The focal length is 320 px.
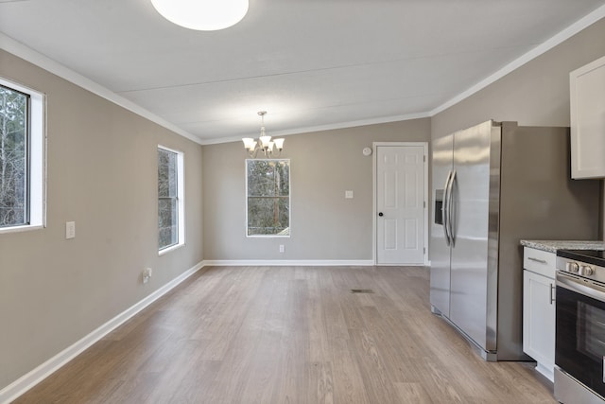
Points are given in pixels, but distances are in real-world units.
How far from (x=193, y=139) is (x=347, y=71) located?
300 cm

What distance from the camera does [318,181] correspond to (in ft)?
18.0

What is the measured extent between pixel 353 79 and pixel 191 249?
351 cm

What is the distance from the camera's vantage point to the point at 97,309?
278cm

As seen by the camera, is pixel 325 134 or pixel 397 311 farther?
pixel 325 134

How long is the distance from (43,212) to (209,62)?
160 cm

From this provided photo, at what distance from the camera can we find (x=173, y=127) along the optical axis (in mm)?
4328

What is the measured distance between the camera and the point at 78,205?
256 cm

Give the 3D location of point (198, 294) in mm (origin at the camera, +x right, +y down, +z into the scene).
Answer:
(-1294, 1158, 3990)

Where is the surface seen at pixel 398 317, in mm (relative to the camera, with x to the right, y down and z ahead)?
(977, 1174, 3248)

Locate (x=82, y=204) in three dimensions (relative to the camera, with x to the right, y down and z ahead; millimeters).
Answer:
(-1794, 23, 2605)

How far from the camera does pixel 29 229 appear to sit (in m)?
2.09

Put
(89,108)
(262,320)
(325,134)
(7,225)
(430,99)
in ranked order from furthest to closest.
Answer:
(325,134) > (430,99) > (262,320) > (89,108) > (7,225)

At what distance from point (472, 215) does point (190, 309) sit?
2.93 metres

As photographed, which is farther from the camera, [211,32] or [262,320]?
[262,320]

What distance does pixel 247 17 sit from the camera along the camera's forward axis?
1.96 m

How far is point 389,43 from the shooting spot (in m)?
2.57

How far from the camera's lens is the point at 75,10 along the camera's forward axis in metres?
1.71

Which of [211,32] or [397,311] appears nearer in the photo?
[211,32]

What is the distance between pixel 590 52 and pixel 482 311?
214cm

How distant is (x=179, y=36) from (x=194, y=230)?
11.7 feet

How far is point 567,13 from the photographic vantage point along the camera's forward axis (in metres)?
2.35

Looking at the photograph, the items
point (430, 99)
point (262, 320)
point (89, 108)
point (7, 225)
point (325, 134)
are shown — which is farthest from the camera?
point (325, 134)
